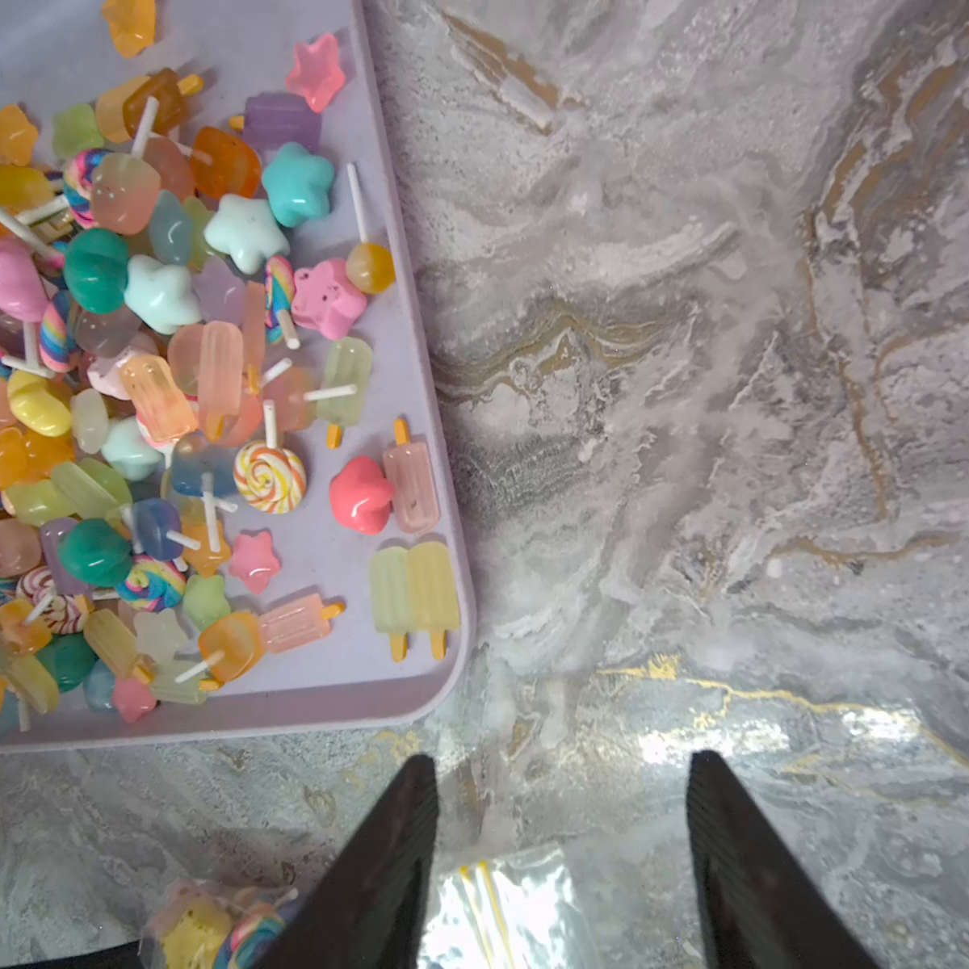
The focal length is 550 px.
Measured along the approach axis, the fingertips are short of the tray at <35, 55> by 199 mm.
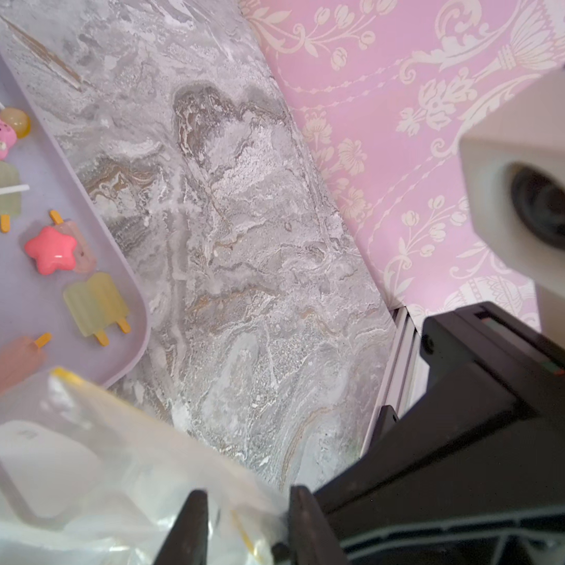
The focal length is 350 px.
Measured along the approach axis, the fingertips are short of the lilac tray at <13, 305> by 88 mm.
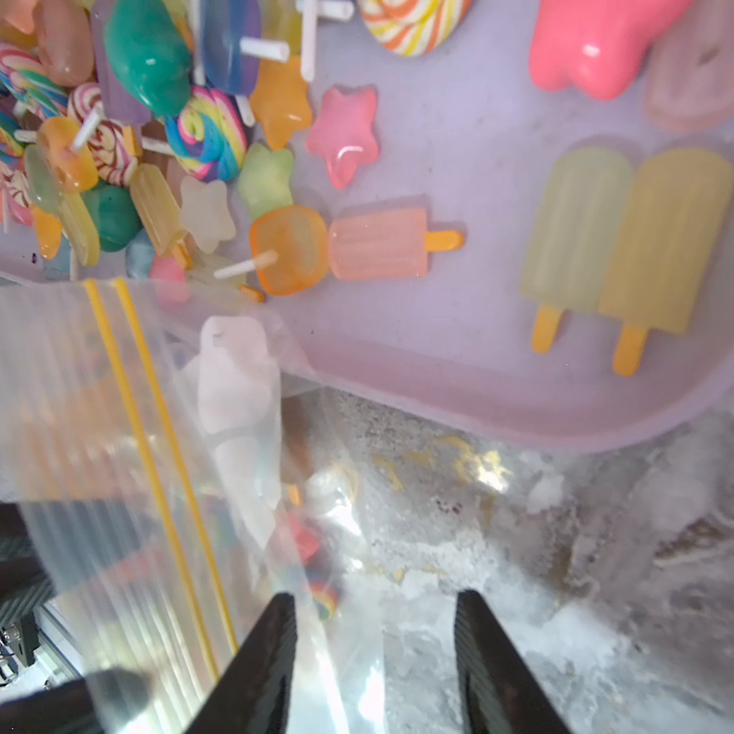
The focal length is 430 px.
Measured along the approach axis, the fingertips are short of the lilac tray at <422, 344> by 36 mm.
